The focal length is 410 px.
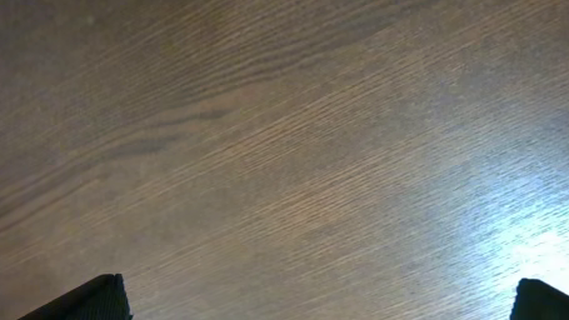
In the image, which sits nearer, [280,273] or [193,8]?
[193,8]

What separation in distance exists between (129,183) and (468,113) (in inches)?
9.38

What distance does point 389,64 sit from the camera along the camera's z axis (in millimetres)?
255

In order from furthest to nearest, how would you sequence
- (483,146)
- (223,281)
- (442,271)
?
(223,281) → (442,271) → (483,146)

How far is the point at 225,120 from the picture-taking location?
0.278 m

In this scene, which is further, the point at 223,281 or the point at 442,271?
the point at 223,281

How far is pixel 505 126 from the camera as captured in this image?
9.96 inches

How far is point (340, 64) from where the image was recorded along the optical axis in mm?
260

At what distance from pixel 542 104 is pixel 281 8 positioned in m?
0.178

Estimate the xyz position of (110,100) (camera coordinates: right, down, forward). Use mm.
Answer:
(-119, -41, 287)

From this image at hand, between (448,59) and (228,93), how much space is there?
14.5 cm

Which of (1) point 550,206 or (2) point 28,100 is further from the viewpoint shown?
(2) point 28,100

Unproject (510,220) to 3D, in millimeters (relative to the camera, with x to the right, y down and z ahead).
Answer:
(155, 41, 266)

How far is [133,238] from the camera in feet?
1.009

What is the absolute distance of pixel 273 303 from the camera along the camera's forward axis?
30.3 cm

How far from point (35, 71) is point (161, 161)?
4.19 inches

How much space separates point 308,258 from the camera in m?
0.291

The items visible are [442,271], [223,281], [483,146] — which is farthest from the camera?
[223,281]

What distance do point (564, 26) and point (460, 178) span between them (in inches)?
4.48

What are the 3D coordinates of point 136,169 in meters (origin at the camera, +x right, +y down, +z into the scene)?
(-0.103, 0.006, 0.295)

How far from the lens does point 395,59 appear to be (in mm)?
254

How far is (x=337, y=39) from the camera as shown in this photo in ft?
0.841

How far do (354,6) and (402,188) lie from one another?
12.3 centimetres
